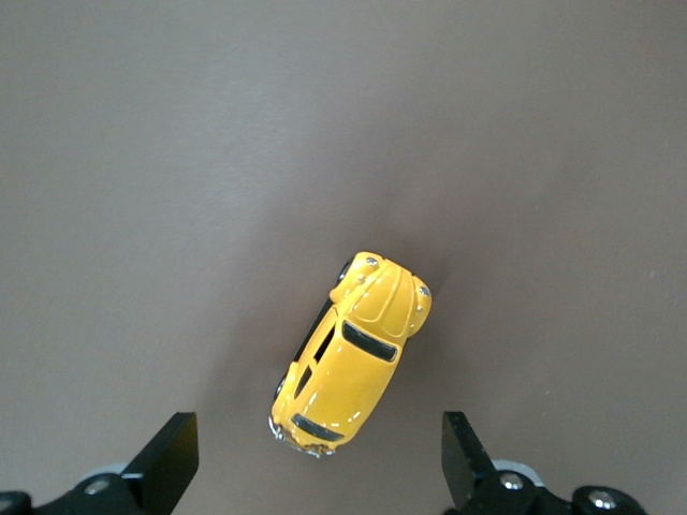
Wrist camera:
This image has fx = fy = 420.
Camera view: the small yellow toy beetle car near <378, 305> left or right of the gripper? Right.
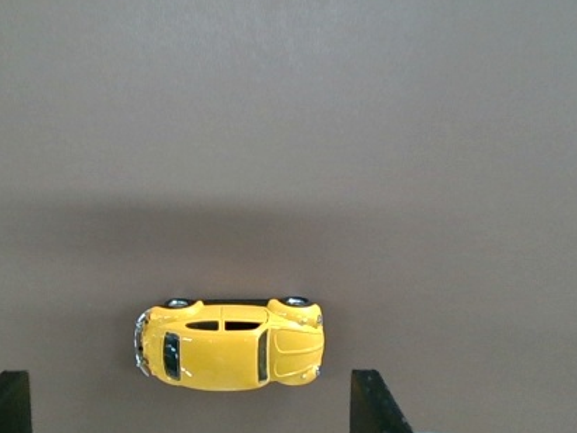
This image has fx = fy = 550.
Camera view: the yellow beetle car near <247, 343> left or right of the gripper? Right.
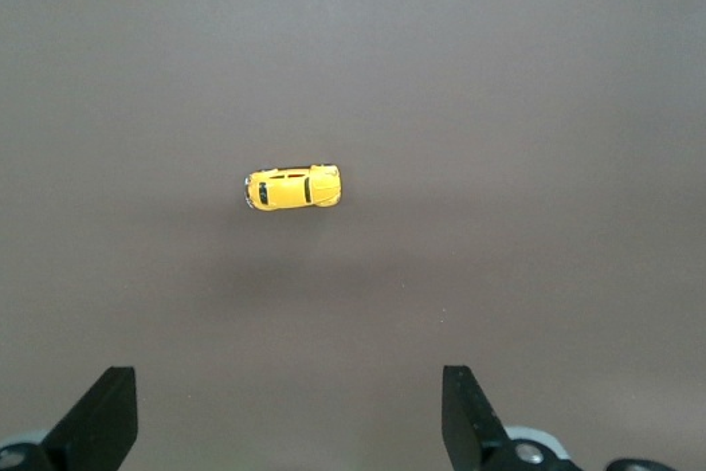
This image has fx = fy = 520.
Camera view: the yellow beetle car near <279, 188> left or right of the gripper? Left.
